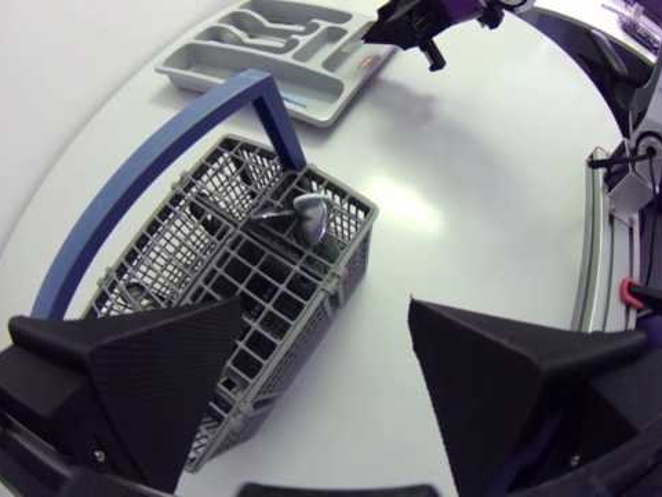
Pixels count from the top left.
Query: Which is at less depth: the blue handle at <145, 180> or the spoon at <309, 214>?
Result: The blue handle is the nearer one.
